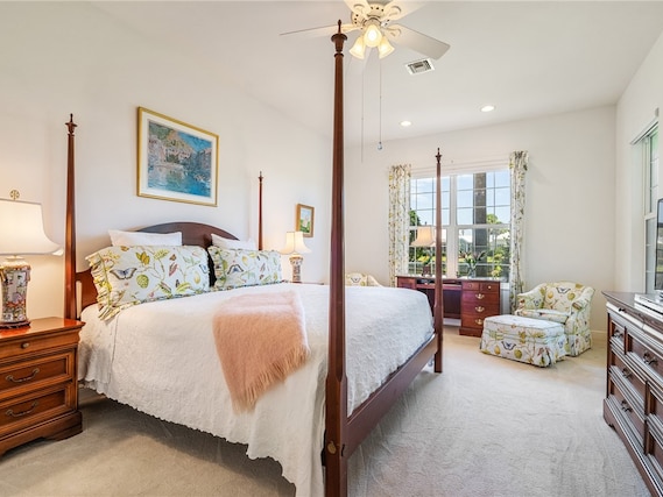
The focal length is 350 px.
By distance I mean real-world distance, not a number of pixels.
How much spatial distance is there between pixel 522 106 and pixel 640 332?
133 inches

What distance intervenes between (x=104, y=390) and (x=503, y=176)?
16.8ft

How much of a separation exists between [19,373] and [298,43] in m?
3.00

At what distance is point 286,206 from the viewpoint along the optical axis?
15.3 feet

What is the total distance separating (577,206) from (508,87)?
1.86 meters

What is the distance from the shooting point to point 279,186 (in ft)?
14.9

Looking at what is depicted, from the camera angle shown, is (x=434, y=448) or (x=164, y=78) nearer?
(x=434, y=448)

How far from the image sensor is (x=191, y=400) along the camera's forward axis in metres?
1.75

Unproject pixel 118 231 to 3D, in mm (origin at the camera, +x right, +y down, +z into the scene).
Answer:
(-1663, -135, 2700)

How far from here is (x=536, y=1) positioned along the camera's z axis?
243 cm

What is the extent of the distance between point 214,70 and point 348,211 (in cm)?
311

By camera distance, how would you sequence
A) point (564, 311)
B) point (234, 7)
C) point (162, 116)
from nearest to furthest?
point (234, 7) → point (162, 116) → point (564, 311)

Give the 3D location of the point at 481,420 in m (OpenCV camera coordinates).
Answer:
(1.00, 1.15, 2.30)

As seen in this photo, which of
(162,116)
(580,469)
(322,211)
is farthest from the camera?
(322,211)

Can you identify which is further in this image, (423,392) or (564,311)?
(564,311)

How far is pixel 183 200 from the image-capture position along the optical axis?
327 cm

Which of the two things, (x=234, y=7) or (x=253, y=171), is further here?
(x=253, y=171)

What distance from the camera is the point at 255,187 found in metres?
4.14

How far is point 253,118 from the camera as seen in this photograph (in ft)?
13.4

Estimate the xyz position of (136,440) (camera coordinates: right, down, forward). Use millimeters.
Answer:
(-1143, 1130, 2033)

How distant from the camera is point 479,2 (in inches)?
96.2

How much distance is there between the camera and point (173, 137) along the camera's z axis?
125 inches

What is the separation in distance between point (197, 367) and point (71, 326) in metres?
0.92
